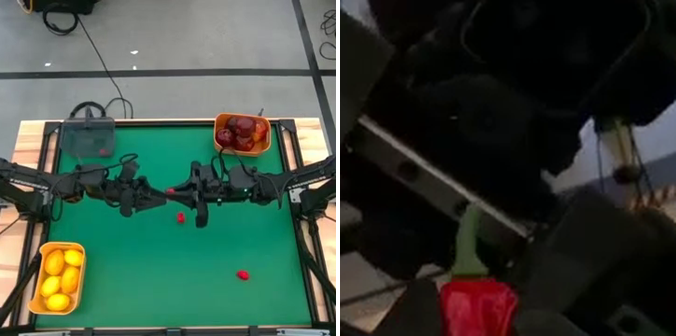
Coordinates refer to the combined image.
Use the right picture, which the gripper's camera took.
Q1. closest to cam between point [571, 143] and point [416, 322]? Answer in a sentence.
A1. Checking point [571, 143] against point [416, 322], the one with less depth is point [416, 322].

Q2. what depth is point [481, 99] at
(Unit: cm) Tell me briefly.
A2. Measured from the camera, point [481, 99] is 18.2 cm away.

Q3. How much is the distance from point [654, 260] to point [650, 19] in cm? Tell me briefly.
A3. The distance from point [654, 260] to point [650, 19] is 6.4 cm.

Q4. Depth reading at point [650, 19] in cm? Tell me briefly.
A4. The scene depth at point [650, 19] is 17.3 cm.

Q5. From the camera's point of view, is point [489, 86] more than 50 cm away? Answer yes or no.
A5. No

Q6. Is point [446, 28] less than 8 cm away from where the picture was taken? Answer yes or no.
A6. No

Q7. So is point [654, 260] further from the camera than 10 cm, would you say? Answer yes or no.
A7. Yes

